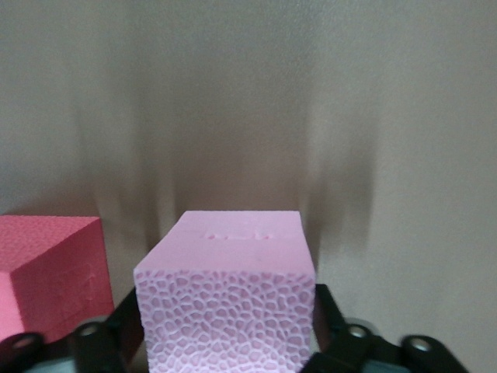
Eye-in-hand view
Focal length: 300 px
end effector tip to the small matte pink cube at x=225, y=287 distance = 6.5 cm
